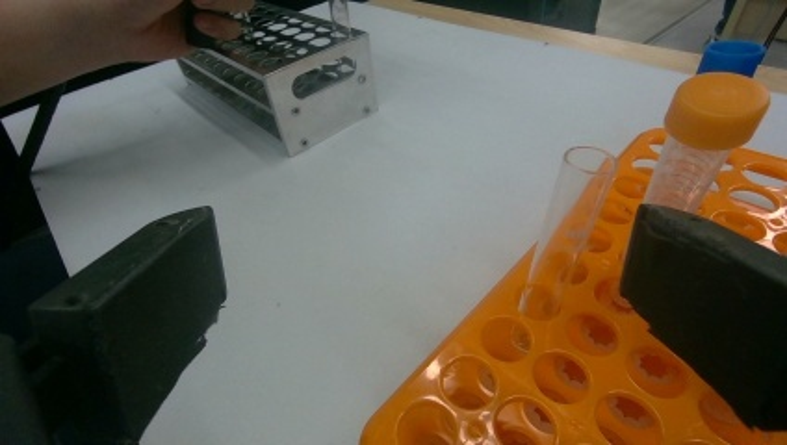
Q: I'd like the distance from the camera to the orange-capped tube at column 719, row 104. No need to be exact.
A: The orange-capped tube at column 719, row 104 sits about 4 inches away.
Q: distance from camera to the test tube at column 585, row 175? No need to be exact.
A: It's 5 inches away.
